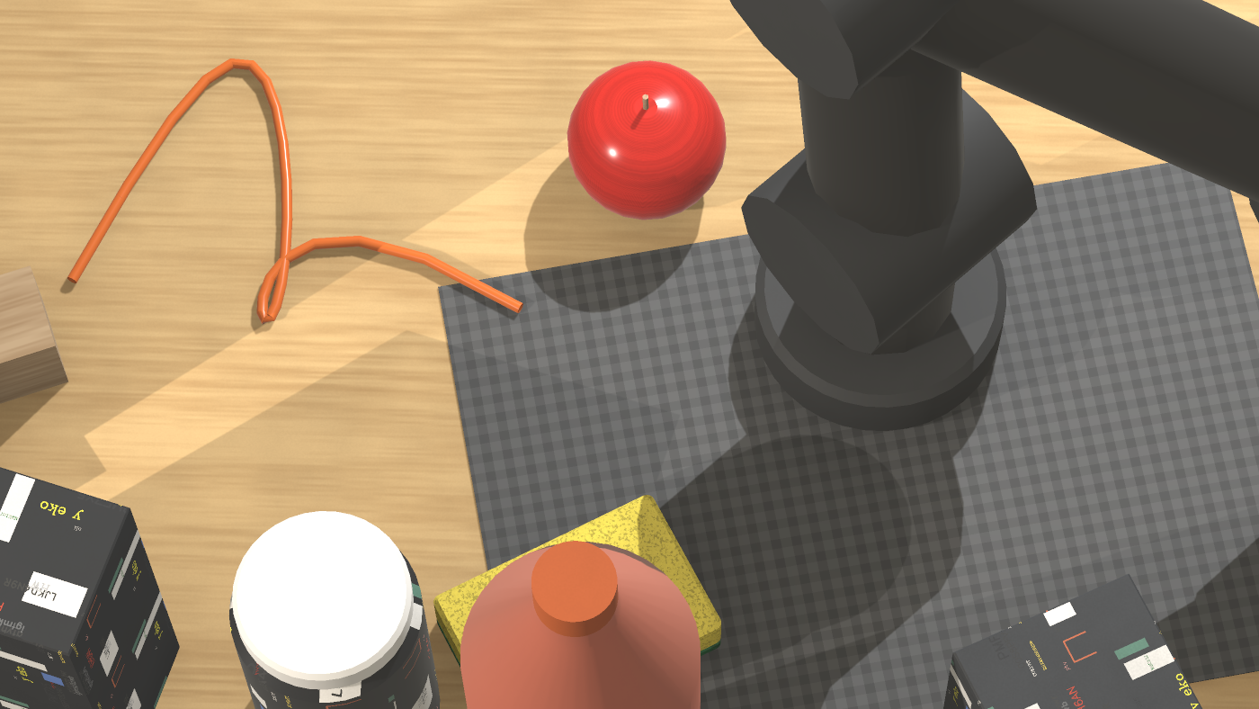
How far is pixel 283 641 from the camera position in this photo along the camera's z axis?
1601 mm

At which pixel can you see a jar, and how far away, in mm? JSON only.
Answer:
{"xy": [331, 619], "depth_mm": 1604}

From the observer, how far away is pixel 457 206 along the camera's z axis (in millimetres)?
1832

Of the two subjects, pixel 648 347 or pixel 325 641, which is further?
pixel 648 347

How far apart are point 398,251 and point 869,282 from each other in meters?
0.26

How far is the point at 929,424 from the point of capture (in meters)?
1.79

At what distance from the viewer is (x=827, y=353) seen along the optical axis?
176.3 cm

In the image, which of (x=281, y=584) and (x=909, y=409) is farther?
(x=909, y=409)

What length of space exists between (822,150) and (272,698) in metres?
0.31

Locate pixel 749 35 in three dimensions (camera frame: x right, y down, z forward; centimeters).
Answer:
(5.4, -14.4, 186.3)

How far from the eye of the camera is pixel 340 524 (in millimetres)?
1619

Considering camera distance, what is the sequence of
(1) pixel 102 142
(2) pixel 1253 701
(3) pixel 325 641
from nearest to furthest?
(3) pixel 325 641, (2) pixel 1253 701, (1) pixel 102 142

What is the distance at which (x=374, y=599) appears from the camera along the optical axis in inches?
63.25

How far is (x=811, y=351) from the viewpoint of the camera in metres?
1.76

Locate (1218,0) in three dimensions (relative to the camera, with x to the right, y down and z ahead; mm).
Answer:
(267, -160, 1867)

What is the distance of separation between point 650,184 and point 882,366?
128 millimetres

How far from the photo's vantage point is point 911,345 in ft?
5.77

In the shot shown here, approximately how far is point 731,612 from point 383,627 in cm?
20.6
